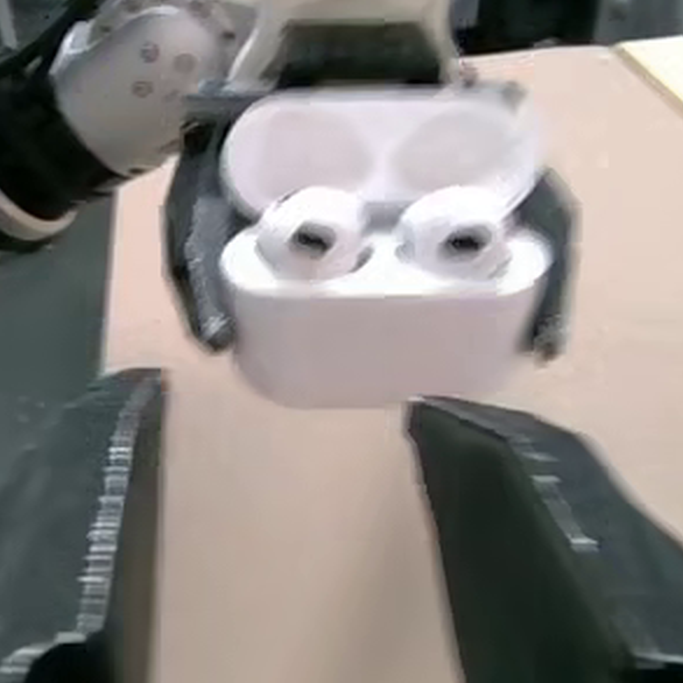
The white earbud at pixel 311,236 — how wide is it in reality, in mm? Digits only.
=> 16
